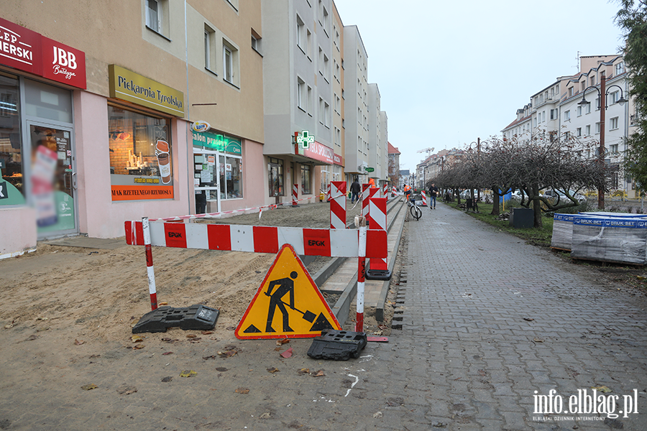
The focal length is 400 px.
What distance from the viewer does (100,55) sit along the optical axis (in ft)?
30.5

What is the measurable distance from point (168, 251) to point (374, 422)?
698 cm

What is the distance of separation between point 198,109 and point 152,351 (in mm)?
11569

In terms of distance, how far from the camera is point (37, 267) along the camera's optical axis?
6.73 m

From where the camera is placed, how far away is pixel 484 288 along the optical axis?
6539 mm

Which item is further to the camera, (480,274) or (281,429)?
(480,274)

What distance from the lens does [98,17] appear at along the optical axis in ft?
30.2

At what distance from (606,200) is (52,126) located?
1581 inches

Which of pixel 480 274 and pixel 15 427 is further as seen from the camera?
pixel 480 274

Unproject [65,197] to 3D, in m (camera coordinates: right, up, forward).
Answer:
(-5.62, 0.40, 8.73)

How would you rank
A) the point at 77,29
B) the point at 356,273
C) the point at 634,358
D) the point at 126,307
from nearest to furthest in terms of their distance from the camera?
the point at 634,358 → the point at 126,307 → the point at 356,273 → the point at 77,29

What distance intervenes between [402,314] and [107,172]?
8.00m

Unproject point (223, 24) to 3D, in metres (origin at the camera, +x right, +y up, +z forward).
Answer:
(-3.96, 7.61, 15.91)

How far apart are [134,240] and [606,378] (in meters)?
4.90

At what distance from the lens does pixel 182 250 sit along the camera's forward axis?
8.63 meters

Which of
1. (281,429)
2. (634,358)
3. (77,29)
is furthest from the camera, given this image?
(77,29)

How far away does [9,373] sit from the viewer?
131 inches

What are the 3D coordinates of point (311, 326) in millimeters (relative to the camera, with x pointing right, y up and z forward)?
(-121, -1131, 4074)

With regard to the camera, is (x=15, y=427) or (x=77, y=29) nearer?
(x=15, y=427)

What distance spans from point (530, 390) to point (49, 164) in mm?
9324

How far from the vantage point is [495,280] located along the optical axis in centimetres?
711

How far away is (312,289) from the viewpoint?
407cm

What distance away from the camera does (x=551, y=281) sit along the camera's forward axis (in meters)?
6.99
